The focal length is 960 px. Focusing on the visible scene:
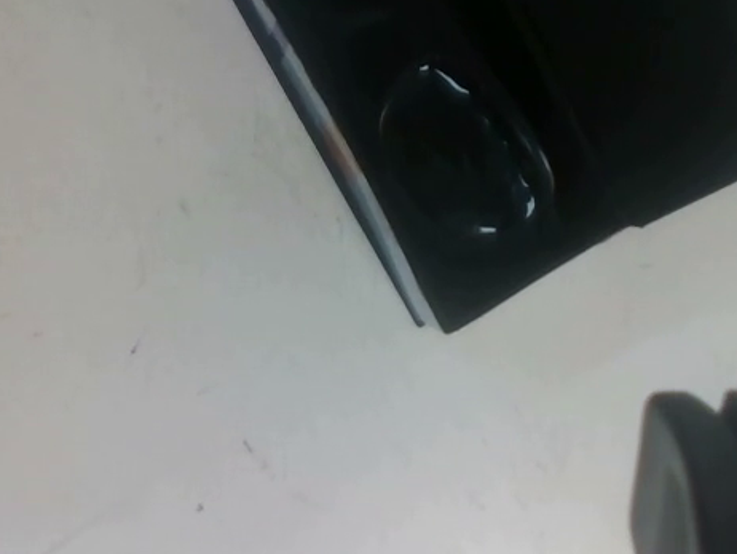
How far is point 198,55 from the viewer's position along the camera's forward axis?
0.960 ft

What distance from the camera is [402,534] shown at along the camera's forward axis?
0.312 m

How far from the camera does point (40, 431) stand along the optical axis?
28.9 centimetres

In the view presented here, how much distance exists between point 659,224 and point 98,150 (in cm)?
18.2

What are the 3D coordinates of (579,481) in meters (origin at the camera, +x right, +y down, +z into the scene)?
(0.070, 0.068, 0.323)

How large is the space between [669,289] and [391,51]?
0.128 meters

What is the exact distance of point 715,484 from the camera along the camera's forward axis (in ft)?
0.311

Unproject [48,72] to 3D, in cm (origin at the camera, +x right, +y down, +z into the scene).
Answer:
(-9.5, -6.1, 28.5)

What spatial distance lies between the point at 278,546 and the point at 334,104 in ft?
0.462

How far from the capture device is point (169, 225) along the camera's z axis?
0.963ft

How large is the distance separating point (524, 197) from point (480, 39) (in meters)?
0.046

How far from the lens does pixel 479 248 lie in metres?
0.275

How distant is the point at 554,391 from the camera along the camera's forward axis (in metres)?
0.319

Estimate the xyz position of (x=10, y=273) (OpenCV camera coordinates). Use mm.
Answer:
(-107, -1, 285)

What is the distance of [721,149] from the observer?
0.944ft

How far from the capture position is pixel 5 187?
0.284m

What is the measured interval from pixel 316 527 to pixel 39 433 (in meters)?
0.091

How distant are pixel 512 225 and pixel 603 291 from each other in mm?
59
